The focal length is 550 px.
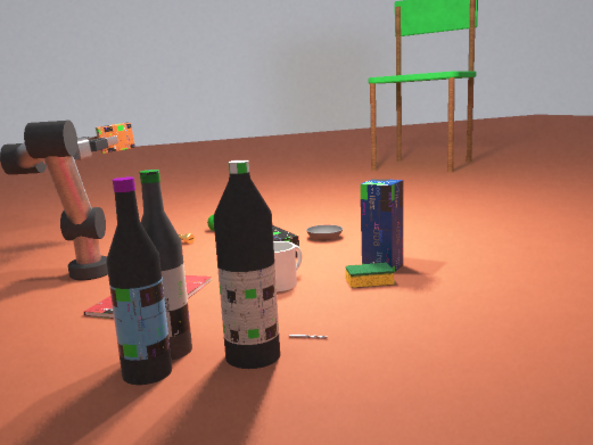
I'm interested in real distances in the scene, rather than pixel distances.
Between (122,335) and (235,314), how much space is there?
0.166m

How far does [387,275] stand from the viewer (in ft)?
3.827

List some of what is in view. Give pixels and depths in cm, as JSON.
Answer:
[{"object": "sponge", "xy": [369, 274], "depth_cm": 116.2}, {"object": "box", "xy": [383, 222], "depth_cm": 122.8}, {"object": "bottle", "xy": [137, 294], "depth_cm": 76.9}]

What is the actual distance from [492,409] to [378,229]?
1.889 feet

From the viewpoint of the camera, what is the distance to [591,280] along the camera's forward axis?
45.20 inches

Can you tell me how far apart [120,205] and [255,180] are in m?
1.998

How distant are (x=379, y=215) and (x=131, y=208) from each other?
62.0 centimetres

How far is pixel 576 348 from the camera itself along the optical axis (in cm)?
86.1

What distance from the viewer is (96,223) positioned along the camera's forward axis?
1287 millimetres

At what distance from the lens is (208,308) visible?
1.084 m

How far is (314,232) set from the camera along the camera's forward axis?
1.601 meters

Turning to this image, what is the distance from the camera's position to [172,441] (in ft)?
2.176

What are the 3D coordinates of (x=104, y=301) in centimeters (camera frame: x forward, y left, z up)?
(112.6, 40.1, -16.4)

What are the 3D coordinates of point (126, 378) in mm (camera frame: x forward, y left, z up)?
(804, 252, -232)

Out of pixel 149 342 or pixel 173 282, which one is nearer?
pixel 149 342

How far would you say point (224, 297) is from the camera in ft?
2.707
